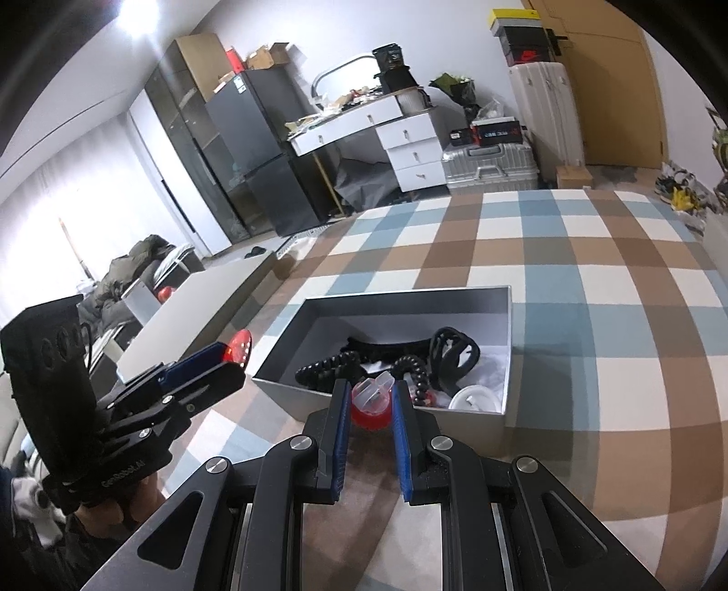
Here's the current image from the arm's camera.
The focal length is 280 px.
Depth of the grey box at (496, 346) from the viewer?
From the viewpoint of this photo, the grey box at (496, 346) is 216 mm away.
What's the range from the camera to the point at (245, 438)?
Seen from the camera, the point at (245, 438) lies at a depth of 243 mm.
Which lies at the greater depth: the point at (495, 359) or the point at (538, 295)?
Of the two, the point at (495, 359) and the point at (538, 295), the farther is the point at (538, 295).
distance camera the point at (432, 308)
The point at (432, 308) lies at roughly 215 mm from the camera.
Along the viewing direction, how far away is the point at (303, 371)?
From the viewpoint of this photo, the point at (303, 371) is 194 mm away.
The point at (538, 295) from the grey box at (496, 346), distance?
Going straight from the point at (538, 295) to the grey box at (496, 346) covers 79 mm.
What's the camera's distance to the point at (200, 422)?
Looking through the camera, the point at (200, 422) is about 283 mm away.
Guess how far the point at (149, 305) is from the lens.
The point at (149, 305) is at a depth of 1001 mm.
